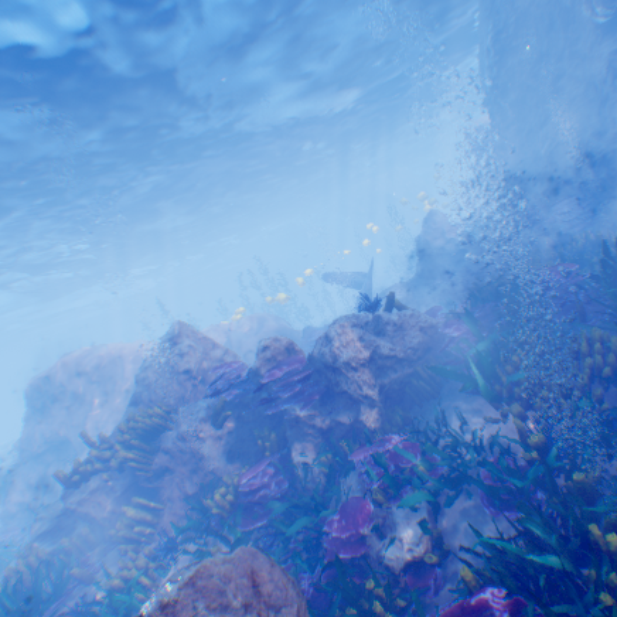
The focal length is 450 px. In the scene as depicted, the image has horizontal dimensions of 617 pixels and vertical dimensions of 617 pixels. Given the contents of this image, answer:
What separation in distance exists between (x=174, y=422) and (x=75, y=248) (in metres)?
25.6

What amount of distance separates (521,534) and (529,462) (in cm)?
118

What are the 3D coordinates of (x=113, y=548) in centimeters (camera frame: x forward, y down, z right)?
(1062, 495, -397)

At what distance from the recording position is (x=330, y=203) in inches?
2336

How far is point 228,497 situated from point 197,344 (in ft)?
15.5

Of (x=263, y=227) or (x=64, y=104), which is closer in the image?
(x=64, y=104)

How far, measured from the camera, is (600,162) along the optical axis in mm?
14350

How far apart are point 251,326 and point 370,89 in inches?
571

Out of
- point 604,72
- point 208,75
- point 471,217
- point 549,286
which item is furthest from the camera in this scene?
point 471,217

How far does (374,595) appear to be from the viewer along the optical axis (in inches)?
249

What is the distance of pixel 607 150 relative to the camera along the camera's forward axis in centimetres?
1399

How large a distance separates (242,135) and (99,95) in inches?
361

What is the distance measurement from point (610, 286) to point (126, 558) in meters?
11.1

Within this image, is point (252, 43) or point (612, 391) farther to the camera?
point (252, 43)

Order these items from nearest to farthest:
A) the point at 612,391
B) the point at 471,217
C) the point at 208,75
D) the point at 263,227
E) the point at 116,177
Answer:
the point at 612,391 < the point at 208,75 < the point at 116,177 < the point at 471,217 < the point at 263,227

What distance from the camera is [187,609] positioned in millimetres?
4561

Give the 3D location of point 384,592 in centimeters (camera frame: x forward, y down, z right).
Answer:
(636, 376, 106)

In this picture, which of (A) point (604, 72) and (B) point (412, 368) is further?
(A) point (604, 72)

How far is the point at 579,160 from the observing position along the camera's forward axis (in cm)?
1595

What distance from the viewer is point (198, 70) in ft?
52.1

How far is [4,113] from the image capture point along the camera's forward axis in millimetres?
14547

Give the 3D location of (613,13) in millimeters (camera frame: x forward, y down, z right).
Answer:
(12252, -9198, 9490)

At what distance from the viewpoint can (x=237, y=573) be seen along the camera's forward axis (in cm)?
508
